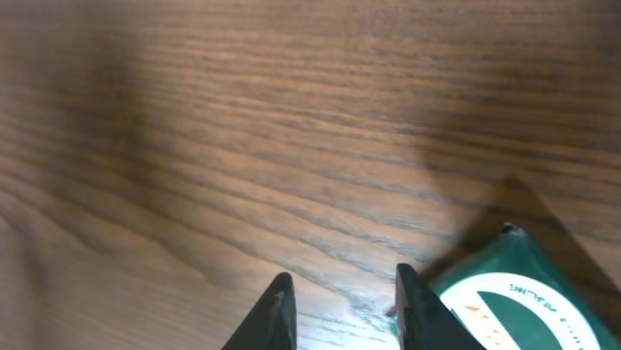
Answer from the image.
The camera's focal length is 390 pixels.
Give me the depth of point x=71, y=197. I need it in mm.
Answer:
about 248 millimeters
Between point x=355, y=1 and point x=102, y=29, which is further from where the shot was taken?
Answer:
point x=102, y=29
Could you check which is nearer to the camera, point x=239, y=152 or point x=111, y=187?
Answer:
point x=239, y=152
